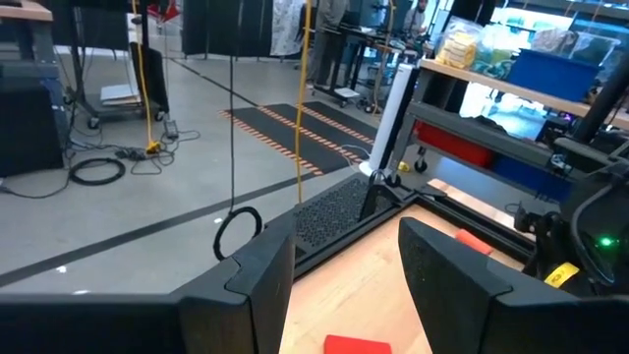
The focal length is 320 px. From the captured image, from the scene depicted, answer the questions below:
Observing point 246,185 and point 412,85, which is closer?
point 246,185

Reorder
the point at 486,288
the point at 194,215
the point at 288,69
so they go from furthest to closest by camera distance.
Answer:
the point at 288,69 → the point at 194,215 → the point at 486,288

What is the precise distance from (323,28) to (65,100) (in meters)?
2.905

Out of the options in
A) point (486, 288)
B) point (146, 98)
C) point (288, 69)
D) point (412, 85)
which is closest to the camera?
point (486, 288)

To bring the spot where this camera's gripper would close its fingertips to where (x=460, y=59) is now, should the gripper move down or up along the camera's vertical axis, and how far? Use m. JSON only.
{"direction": "up", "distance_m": 0.777}

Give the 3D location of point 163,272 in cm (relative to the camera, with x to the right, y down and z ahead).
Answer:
(-68.5, 41.4, 141.5)

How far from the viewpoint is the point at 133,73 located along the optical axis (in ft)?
9.038

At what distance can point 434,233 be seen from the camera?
3.50 inches

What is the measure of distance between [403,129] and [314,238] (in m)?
1.725

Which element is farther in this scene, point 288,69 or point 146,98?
point 288,69

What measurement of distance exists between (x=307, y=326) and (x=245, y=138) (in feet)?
8.479

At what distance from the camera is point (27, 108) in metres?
1.685

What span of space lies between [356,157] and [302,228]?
2047 millimetres

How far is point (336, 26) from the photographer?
12.772 ft

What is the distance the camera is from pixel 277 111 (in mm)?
3596

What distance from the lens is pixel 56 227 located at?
1.517 m

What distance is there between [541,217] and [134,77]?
3.165 metres

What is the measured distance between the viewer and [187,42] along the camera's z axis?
4.703 m

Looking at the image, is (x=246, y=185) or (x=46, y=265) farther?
(x=246, y=185)

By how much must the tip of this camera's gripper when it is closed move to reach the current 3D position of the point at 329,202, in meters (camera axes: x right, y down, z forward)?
(0.035, 0.058, 1.011)

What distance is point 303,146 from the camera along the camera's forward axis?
292.6 centimetres

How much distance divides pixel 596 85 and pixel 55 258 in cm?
283.7

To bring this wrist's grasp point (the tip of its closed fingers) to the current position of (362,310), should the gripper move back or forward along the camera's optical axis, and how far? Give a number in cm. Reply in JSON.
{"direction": "forward", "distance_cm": 30.9}

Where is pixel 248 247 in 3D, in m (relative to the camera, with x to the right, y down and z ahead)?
(-0.018, 0.017, 0.081)

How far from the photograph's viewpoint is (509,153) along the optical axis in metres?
1.945

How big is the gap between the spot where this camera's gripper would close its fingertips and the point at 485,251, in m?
0.533

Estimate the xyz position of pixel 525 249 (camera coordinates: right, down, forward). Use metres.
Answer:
(0.397, 0.132, 0.602)
